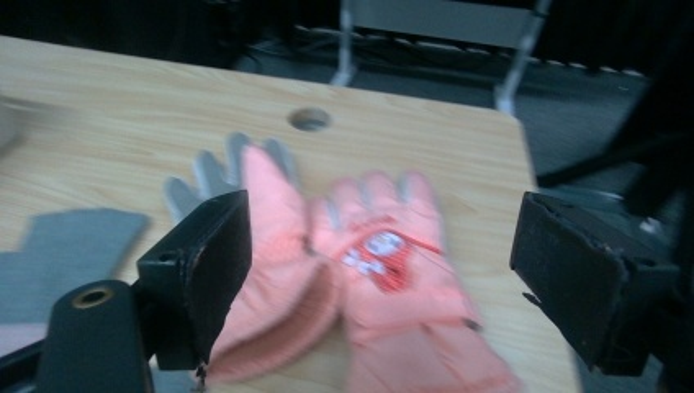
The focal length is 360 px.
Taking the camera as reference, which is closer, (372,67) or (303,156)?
(303,156)

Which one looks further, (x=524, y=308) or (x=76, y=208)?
(x=76, y=208)

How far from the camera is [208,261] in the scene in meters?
0.071

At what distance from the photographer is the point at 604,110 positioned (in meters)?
1.634

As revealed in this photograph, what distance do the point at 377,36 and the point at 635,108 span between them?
1.254 meters

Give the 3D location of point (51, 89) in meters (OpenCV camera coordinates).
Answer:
(-0.373, -0.135, 0.446)

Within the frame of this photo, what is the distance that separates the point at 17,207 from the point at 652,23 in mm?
2368

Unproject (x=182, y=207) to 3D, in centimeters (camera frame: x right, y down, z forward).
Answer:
(-13.3, 0.9, 28.7)

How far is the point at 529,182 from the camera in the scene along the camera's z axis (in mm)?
362

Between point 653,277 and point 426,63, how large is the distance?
197.3 cm

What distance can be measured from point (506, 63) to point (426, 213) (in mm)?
1970

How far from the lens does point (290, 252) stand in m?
0.238

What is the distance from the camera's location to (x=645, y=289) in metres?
0.061

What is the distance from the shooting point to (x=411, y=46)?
1.944 meters

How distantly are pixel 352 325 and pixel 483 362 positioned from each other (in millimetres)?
73

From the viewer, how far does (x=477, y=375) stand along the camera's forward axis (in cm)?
17.9

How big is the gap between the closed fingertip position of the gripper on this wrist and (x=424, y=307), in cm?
11.6

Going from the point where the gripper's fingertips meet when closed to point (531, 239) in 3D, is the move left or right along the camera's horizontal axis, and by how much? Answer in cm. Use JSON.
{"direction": "right", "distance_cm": 3.7}

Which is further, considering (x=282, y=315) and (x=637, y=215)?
(x=637, y=215)

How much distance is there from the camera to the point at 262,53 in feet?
6.154

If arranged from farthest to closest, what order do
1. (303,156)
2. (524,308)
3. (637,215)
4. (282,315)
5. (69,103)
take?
(637,215) → (69,103) → (303,156) → (524,308) → (282,315)

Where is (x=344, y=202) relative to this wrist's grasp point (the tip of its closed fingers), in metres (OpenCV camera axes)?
(-0.010, -0.002, 0.168)

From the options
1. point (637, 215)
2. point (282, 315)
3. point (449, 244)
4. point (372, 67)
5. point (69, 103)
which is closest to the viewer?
point (282, 315)

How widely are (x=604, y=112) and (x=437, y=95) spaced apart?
2.522ft

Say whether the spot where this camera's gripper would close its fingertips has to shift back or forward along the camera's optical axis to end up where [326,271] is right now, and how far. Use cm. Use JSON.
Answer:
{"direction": "forward", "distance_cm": 11.3}

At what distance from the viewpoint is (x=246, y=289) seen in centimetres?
21.5

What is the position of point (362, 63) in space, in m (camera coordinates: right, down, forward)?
(0.082, -0.681, 1.818)
